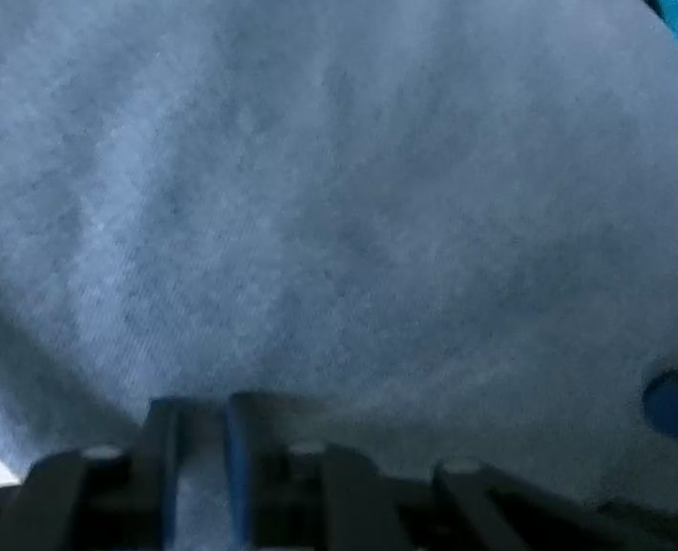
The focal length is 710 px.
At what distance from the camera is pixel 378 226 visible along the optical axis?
16.2cm

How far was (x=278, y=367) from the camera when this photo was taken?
14.8cm

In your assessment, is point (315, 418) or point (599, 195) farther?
point (599, 195)

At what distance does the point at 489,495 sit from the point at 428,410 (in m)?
0.067

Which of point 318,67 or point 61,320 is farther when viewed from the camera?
point 318,67

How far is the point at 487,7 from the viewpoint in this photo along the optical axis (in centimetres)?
20.0

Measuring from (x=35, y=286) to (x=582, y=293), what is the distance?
13.1 cm

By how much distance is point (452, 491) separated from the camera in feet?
0.287

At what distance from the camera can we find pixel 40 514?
0.074m

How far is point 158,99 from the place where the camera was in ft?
0.498

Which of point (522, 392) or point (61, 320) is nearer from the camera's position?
point (61, 320)

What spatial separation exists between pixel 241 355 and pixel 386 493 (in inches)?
2.56

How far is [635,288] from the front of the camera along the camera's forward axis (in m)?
0.182

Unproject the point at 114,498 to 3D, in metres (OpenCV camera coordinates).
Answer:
(-0.030, 0.031, 0.089)

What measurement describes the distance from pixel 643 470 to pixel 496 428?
4.7 cm

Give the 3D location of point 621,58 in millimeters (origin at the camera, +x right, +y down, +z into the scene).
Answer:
(94, -67, 209)

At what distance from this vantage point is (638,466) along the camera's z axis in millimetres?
166

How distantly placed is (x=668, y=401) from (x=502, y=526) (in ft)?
0.359

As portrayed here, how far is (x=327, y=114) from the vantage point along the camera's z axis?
16.7cm

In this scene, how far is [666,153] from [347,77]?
0.105 meters

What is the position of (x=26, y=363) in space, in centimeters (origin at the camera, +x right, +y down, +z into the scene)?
(-6.4, 1.9, 13.5)
